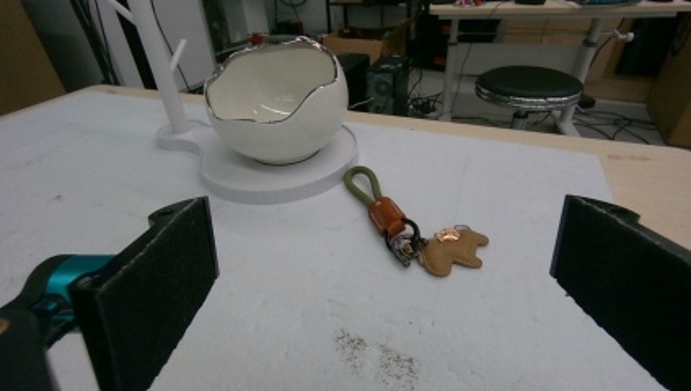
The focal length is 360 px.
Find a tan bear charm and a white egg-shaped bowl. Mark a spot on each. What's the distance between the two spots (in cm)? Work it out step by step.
Tan bear charm: at (450, 248), depth ≈ 25.9 cm
White egg-shaped bowl: at (277, 88), depth ≈ 39.0 cm
Difference across the image ≈ 21.7 cm
Depth difference = 39.0 − 25.9 = 13.1 cm
Distance = √(difference across the image² + depth difference²) = √(21.7² + 13.1²) = 25.3 cm
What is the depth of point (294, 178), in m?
0.333
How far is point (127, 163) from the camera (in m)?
0.400
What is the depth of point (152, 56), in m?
0.382
